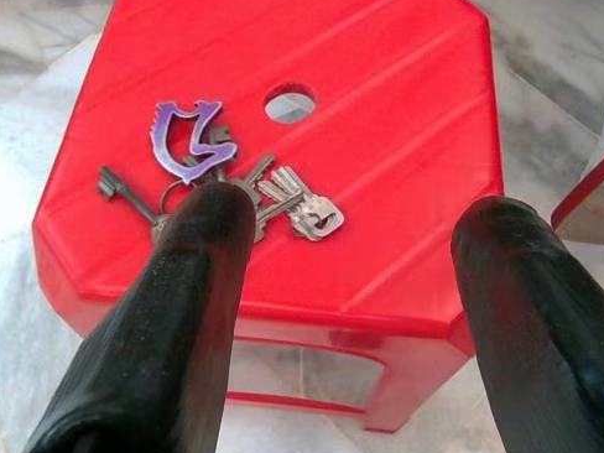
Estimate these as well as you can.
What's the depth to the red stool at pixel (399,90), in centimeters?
About 31.5 centimeters from the camera.
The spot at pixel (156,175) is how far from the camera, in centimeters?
Maybe 28.5 centimeters.
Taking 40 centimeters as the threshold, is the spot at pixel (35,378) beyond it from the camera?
yes
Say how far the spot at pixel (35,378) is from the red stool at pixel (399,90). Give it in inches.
Roughly 24.2 inches in a straight line.
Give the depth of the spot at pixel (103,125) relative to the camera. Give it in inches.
It's 11.9 inches away.
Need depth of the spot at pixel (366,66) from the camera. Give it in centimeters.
It's about 32.3 centimeters away.
